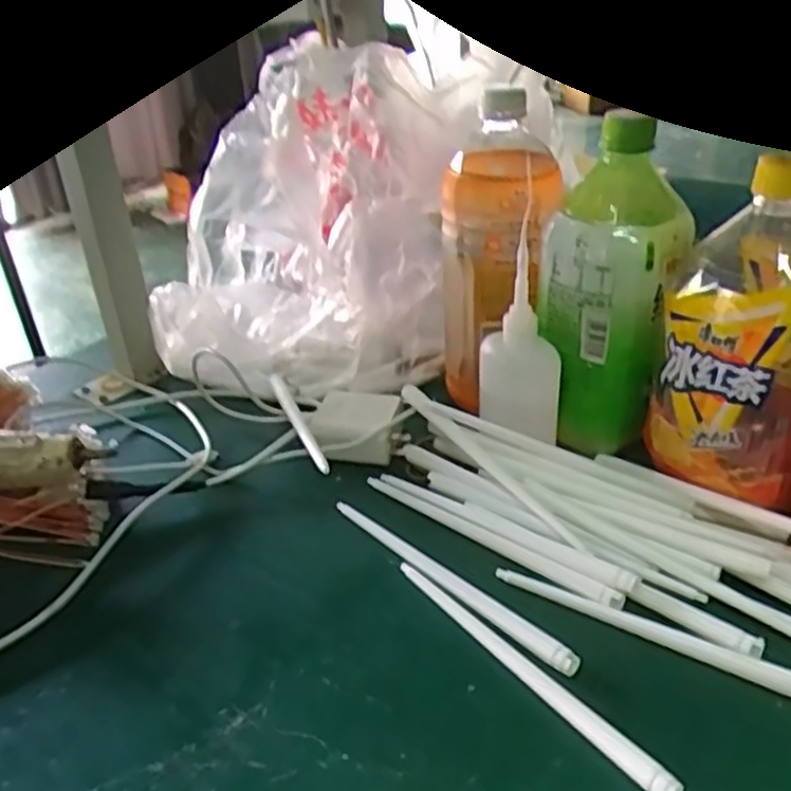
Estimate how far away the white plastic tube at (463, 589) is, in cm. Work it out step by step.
Endpoints: (336, 507), (577, 669)
Real size ≈ 16.4 cm
Apparent size = sqrt((577 - 336)^2 + (669 - 507)^2) = 290 px
Focal length ≈ 770 px
Depth = focal length * real size / apparent size = 770 * 16.4 / 290 = 43.5 cm
